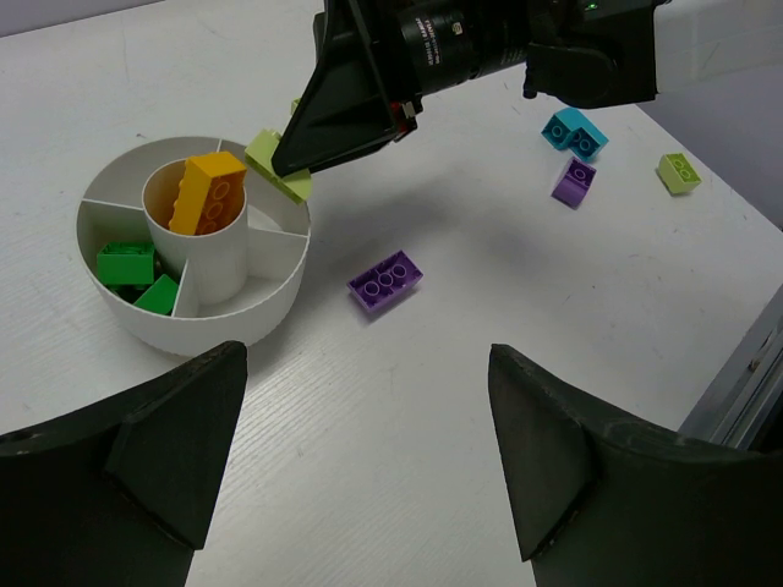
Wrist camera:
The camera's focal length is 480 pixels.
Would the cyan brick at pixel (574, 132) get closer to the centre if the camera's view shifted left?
no
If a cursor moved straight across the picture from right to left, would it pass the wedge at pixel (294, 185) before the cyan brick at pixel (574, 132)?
no
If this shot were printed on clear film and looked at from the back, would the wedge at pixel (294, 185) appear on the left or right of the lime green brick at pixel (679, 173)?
right
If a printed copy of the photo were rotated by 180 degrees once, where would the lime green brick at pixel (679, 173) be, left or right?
left
